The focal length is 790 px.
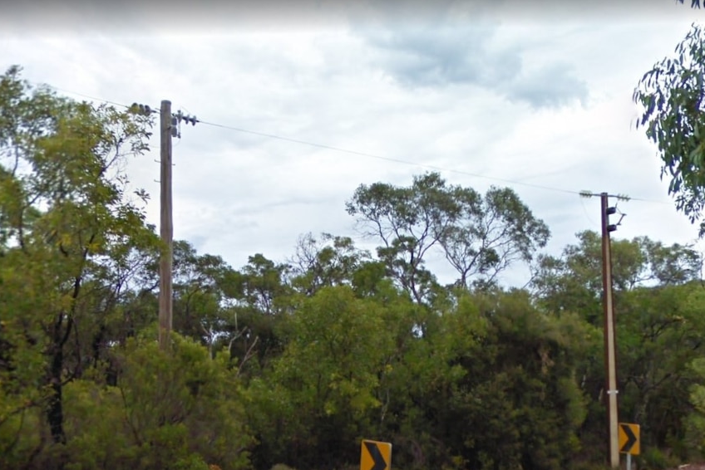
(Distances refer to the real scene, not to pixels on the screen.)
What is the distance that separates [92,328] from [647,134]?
9.57 meters

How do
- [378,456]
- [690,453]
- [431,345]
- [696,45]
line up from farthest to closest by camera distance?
1. [690,453]
2. [431,345]
3. [378,456]
4. [696,45]

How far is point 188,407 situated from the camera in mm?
14356

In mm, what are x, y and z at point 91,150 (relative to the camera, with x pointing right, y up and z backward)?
(-4132, 1334, -12478)

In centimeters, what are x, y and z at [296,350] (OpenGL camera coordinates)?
(-152, -313, -2144)

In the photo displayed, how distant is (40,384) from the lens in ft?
39.1

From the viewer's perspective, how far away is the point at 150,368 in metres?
14.1

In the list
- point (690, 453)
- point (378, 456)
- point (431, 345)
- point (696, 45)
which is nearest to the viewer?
point (696, 45)

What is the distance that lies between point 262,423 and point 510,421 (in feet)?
25.4

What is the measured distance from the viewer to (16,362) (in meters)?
10.9

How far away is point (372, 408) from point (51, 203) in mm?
13358

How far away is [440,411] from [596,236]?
18.4 metres

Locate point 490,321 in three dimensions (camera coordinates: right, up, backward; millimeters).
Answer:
(4505, -2827, -25661)

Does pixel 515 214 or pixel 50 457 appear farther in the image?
pixel 515 214

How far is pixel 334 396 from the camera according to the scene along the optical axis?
21.3 metres

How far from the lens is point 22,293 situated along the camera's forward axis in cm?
1042

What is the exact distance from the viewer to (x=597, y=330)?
3106 centimetres

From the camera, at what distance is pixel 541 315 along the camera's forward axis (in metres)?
26.1

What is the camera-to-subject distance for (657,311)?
3182cm

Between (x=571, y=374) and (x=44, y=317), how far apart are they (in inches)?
778

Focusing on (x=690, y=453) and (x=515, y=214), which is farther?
(x=515, y=214)

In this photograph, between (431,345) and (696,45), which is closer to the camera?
(696,45)

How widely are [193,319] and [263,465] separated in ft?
41.0
